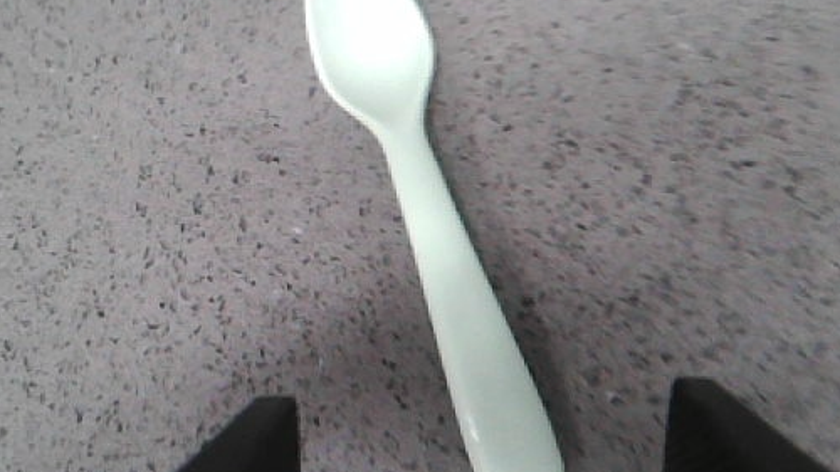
Measured against the claw, the spoon near column 368, row 34 lies left.
The fingertips would come level with the spoon near column 368, row 34 after a forward move of 13.5 cm.
In the wrist view, the vertical jog that puts the tool tip in line with the spoon near column 368, row 34 is 3.9 cm up.
